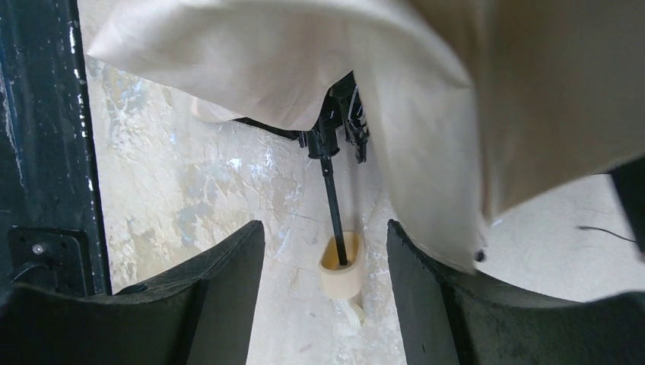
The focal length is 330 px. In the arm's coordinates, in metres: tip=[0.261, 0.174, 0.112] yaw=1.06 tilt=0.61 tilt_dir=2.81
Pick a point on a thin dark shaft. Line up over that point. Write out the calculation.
Thin dark shaft: at (325, 161)
Where the gripper would land: (343, 192)
Offset right in the picture ~ -0.010 m
Offset up in the picture ~ 0.026 m
Picture right, in the arm's axes = (cos(yaw), sin(yaw)) = (cos(1.06), sin(1.06)) = (0.489, 0.872)
Picture up, in the arm's axes = (-sin(yaw), cos(yaw)) = (-0.872, 0.489)
Move = offset right * picture right + offset up * picture up = -0.010 * (0.489, 0.872) + 0.026 * (-0.872, 0.489) = (-0.028, 0.004) m
New position = tip + move = (0.261, 0.174) + (-0.028, 0.004) = (0.233, 0.178) m
Distance to move = sqrt((-0.028)**2 + 0.004**2) = 0.028 m
Lined up before the move (within 0.02 m)? 0.028 >= 0.02, so no
